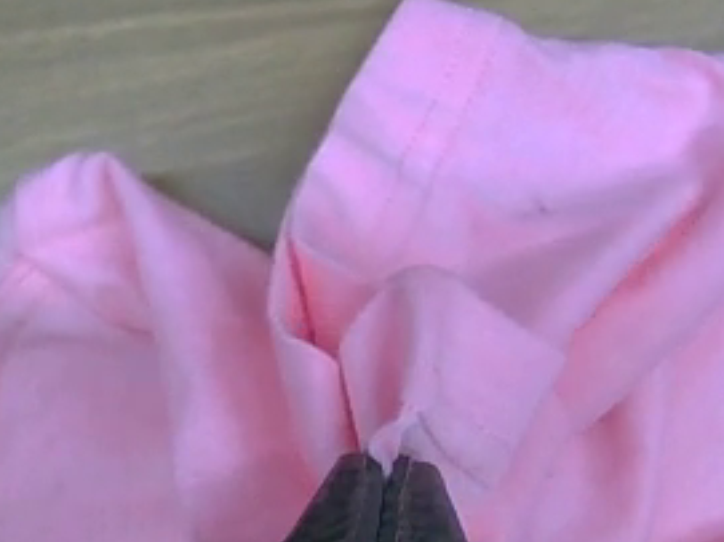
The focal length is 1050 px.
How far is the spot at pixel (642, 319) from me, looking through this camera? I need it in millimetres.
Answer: 223mm.
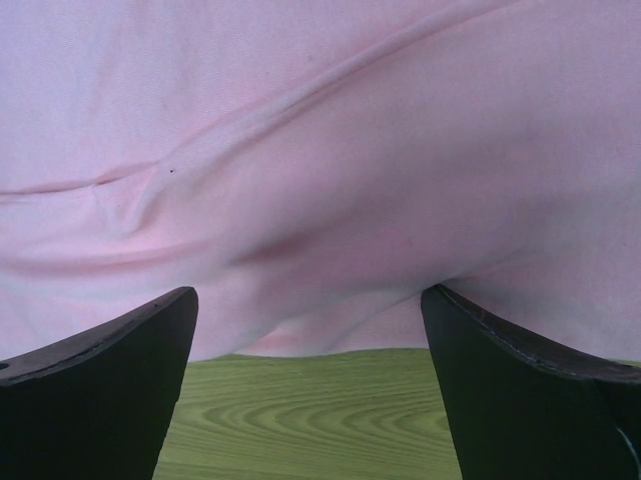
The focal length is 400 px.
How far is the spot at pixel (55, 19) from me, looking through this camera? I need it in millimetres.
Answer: 158mm.
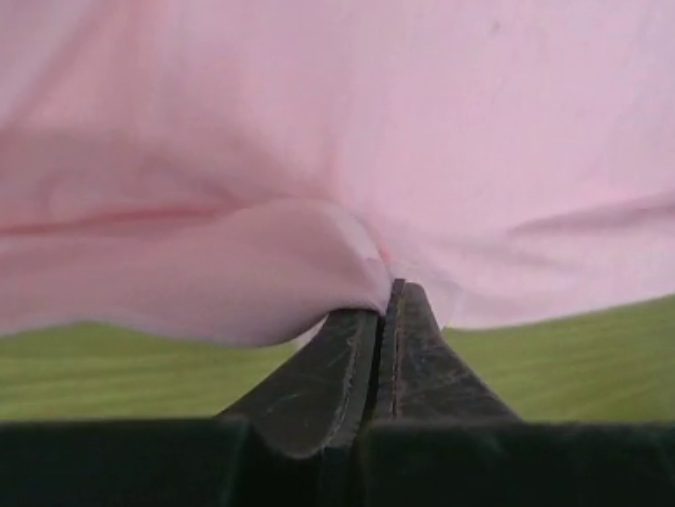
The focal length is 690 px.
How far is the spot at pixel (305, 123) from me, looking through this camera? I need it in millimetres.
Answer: 259mm.
